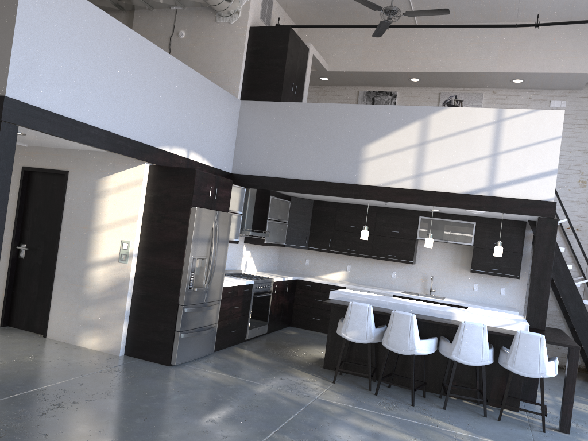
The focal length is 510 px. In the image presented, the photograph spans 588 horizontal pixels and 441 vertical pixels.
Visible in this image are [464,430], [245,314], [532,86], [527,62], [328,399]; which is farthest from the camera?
[532,86]

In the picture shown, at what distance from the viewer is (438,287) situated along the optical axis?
28.6 feet

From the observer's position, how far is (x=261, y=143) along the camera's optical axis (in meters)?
7.46

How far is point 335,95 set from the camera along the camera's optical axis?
998 centimetres

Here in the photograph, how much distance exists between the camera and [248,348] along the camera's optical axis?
270 inches

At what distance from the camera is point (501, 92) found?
29.2ft

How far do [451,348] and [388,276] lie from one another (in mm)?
3686

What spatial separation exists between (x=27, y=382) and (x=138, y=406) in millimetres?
1083

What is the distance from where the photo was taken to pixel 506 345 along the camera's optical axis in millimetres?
5632

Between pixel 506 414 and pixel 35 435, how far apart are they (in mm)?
4485

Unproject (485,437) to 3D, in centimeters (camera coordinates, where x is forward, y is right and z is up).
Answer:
(464, 174, -190)

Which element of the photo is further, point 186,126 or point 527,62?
point 527,62

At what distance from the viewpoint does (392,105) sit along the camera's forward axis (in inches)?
268

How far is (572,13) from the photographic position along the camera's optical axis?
7.61m

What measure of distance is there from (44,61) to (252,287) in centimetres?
399

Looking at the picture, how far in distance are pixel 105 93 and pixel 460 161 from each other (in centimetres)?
425

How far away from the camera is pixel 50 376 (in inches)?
187

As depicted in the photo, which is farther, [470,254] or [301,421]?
[470,254]

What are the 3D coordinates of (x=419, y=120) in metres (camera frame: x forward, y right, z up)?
(6.68, 1.65, 1.42)

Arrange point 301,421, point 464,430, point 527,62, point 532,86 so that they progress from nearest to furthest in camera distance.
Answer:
point 301,421 → point 464,430 → point 527,62 → point 532,86

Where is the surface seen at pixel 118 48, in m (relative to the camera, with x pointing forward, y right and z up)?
(5.12, -1.77, 1.81)

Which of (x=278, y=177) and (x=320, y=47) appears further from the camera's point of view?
(x=320, y=47)

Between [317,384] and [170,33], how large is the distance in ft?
19.3
